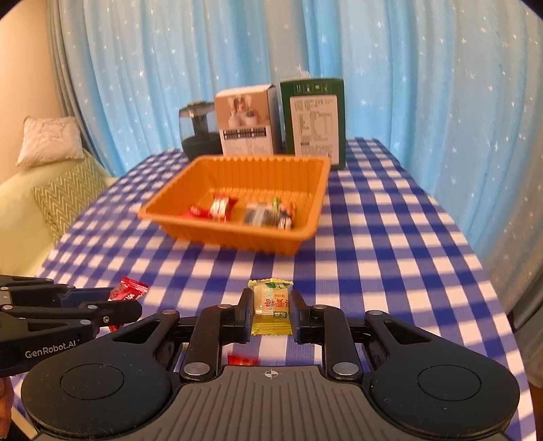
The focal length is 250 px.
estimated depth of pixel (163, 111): 97.2 cm.
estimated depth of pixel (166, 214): 40.3 cm.
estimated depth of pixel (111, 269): 35.9 cm.
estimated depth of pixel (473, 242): 80.2 cm.
